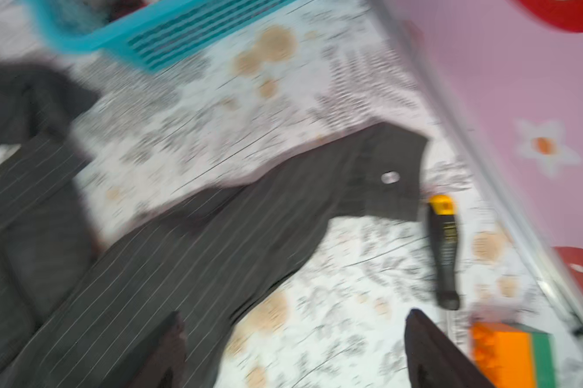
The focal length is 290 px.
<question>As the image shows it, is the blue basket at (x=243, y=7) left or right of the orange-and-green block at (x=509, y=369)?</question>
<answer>Left.</answer>
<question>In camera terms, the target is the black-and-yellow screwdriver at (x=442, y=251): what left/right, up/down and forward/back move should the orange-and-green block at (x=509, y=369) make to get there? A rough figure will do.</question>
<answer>Left: 4 centimeters, then up: 8 centimeters, then forward: 3 centimeters.</answer>
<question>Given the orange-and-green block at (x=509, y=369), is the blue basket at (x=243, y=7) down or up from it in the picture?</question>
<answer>Up.</answer>
